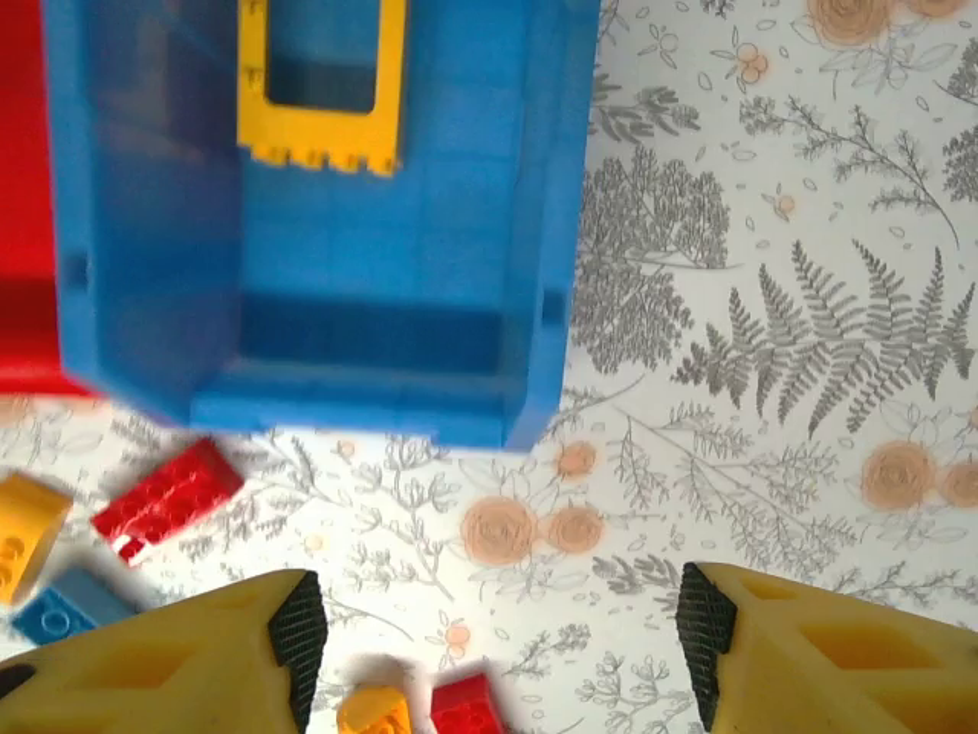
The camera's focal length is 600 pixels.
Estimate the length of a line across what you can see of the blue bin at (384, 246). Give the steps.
Physical size: about 15.1 cm
Opposite edges: (55, 225), (576, 225)
Size in the image = 576 - 55 = 521 px
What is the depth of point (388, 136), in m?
0.241
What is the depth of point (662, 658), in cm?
33.4
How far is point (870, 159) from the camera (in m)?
0.284
